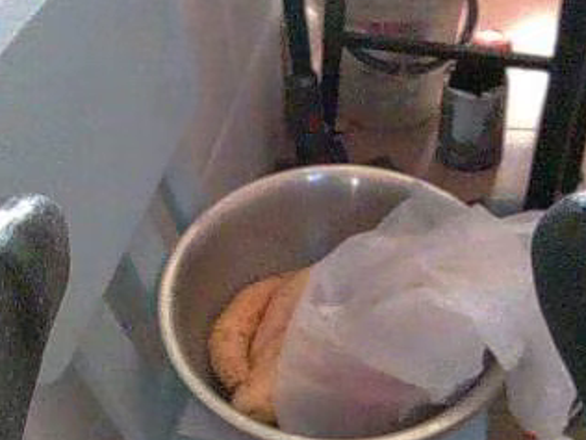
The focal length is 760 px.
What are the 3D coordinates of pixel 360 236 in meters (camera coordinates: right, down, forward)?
(0.060, 0.015, 0.690)

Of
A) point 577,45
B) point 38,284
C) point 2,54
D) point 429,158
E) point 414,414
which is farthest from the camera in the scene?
point 429,158

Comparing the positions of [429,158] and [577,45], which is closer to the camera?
[577,45]

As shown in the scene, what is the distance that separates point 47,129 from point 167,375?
0.940 feet

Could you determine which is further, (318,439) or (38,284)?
(318,439)

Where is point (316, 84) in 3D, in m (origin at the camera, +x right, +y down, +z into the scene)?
(0.032, -0.194, 1.077)

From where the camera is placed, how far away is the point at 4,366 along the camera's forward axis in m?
0.080

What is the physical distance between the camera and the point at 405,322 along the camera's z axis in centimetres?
56.0

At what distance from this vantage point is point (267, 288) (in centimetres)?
71.3

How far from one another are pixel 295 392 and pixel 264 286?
0.444 feet

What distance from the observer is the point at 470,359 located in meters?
0.544

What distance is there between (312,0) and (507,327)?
68.0cm

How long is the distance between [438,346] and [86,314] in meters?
0.254

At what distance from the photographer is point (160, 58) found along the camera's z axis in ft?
2.022

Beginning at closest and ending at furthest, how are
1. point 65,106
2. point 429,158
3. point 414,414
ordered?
1. point 65,106
2. point 414,414
3. point 429,158

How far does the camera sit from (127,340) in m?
0.608

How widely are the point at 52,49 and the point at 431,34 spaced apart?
72.5cm

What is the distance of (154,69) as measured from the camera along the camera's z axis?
606 mm

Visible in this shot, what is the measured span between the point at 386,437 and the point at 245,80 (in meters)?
0.532

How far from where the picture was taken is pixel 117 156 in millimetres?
560

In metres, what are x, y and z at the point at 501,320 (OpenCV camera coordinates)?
(0.144, 0.069, 0.536)

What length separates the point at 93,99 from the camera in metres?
0.507
